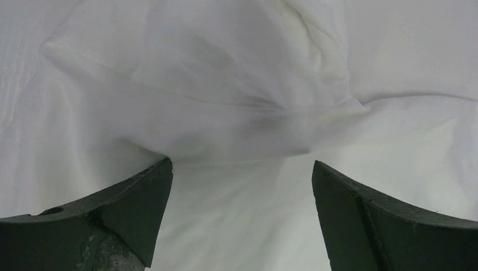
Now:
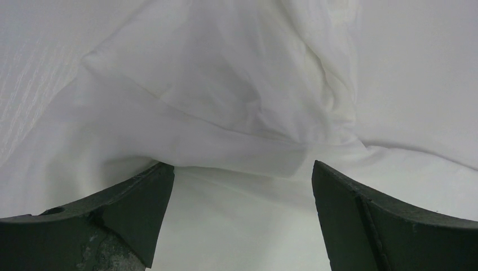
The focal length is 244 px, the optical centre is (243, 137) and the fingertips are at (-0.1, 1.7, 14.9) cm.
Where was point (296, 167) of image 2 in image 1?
[288, 135]
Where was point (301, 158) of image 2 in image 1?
[291, 124]
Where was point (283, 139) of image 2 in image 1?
[267, 106]
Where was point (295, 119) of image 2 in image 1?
[279, 83]
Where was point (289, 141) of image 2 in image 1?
[275, 107]
